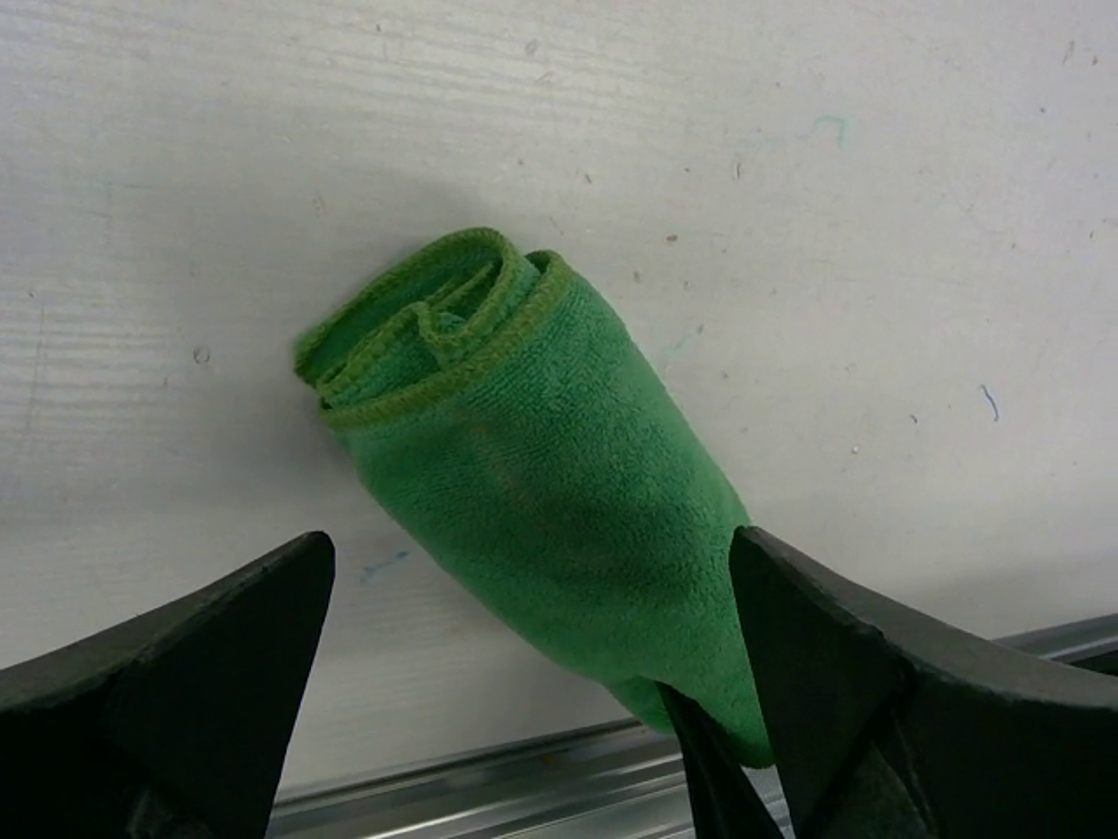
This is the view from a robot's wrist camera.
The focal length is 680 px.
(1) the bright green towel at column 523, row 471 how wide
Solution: I'd put it at 7.1 cm.
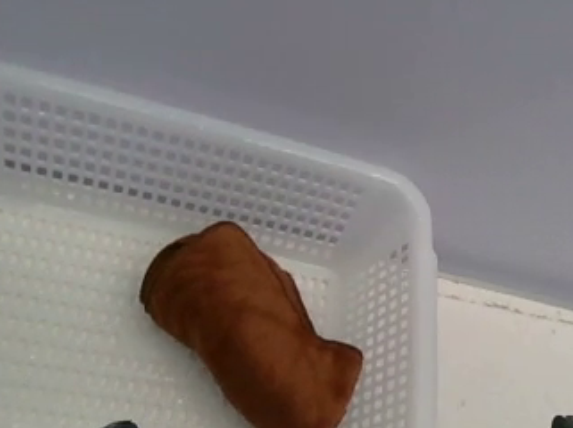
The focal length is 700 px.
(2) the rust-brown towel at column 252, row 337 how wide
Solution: I'd put it at 8.5 cm.
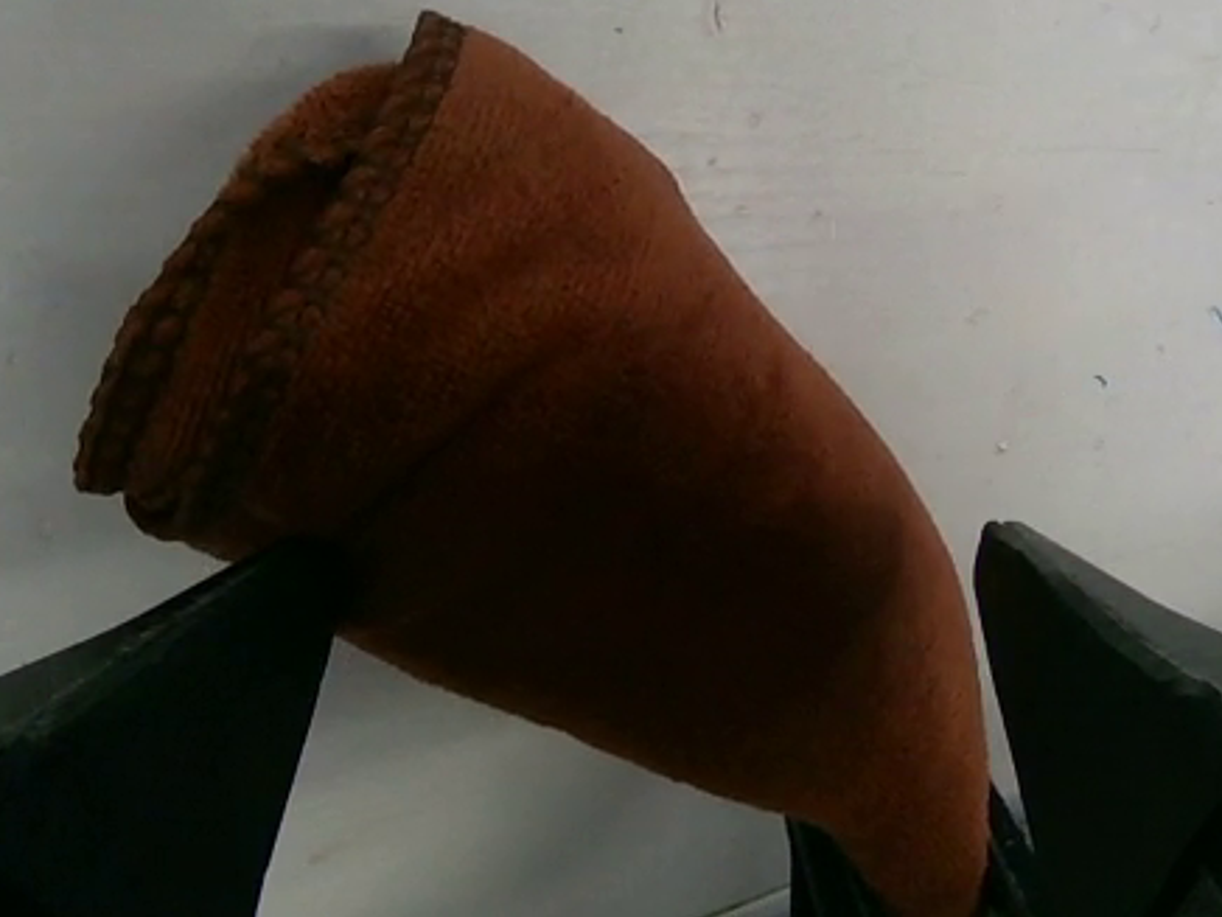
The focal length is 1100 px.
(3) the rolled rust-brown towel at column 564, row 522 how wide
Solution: I'd put it at 6.3 cm.
